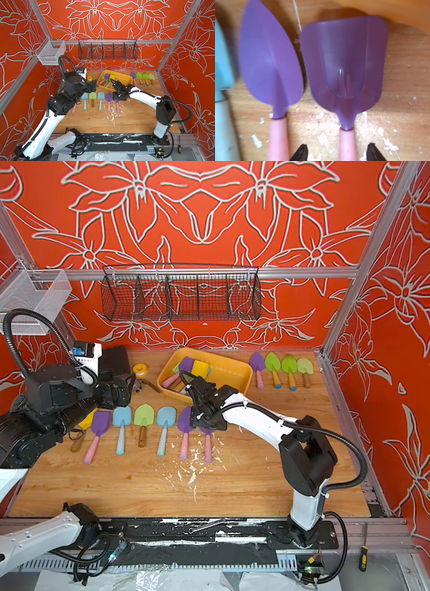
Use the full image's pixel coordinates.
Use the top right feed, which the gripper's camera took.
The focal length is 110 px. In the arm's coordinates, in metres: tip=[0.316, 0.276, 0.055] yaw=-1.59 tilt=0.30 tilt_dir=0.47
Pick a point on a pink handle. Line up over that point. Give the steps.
Pink handle: pixel (278, 142)
Where the gripper would land: (342, 131)
Error right in the picture: about -0.073 m
Error up in the picture: about -0.016 m
Picture right, in the arm's axes = (cos(yaw), sin(yaw)) = (cos(-1.59), sin(-1.59)) = (-0.019, -1.000)
Picture up, in the arm's axes = (-sin(yaw), cos(yaw)) = (1.000, -0.019)
Move = error right * picture right + error up * picture up = -0.073 * (-0.019, -1.000) + (-0.016) * (1.000, -0.019) = (-0.015, 0.073) m
Target = tip + move = (0.316, 0.276) + (-0.015, 0.073) = (0.301, 0.349) m
Distance to move = sqrt((-0.015)^2 + 0.073^2) = 0.075 m
Lined up before moving (within 0.02 m)? 0.075 >= 0.02, so no
